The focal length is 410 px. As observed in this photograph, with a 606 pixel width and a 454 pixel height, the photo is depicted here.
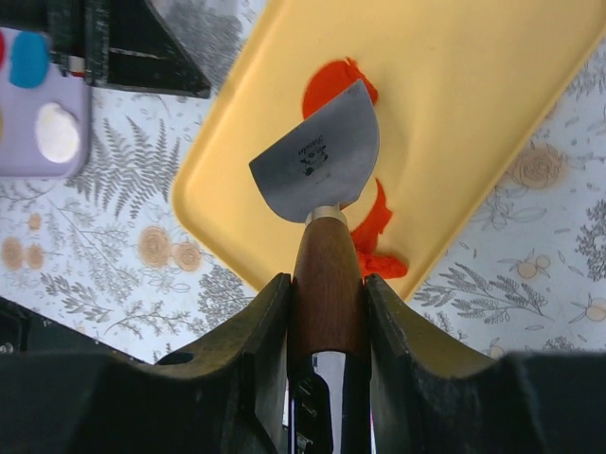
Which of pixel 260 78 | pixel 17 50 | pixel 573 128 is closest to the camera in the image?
pixel 573 128

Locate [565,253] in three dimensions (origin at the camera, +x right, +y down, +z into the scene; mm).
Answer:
(169, 17, 250)

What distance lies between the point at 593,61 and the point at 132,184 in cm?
38.8

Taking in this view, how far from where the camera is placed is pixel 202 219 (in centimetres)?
36.9

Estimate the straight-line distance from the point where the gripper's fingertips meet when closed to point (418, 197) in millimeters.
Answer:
162

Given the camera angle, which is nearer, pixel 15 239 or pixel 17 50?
pixel 17 50

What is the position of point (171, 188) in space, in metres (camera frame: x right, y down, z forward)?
(-0.114, -0.034, 0.368)

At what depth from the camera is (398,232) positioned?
29.4cm

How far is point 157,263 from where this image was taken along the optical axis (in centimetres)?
39.6

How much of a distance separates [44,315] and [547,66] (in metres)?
0.53

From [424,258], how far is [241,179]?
16.4 centimetres

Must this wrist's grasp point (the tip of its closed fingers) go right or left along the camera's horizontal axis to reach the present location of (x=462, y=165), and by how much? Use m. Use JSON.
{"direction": "right", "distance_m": 0.100}

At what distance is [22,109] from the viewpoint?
469 mm

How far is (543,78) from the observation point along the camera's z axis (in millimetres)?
251

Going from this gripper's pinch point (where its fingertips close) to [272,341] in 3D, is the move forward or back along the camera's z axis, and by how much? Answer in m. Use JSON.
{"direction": "back", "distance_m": 0.062}

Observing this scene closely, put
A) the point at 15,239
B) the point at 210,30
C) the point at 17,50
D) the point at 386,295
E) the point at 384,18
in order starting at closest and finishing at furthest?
1. the point at 386,295
2. the point at 384,18
3. the point at 210,30
4. the point at 17,50
5. the point at 15,239

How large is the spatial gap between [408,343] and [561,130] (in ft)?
0.78

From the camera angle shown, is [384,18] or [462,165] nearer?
[462,165]

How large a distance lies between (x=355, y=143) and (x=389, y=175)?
0.09 meters

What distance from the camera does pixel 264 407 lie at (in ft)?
0.26

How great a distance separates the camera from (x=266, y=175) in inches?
8.66

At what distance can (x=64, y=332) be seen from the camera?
0.46 metres

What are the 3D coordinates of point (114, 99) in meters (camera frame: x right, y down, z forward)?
(-0.185, -0.125, 0.416)

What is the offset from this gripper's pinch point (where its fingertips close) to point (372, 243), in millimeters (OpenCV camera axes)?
(42, -8, 149)

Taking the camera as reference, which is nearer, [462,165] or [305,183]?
[305,183]

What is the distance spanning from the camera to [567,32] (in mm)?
245

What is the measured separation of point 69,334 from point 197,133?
0.27 metres
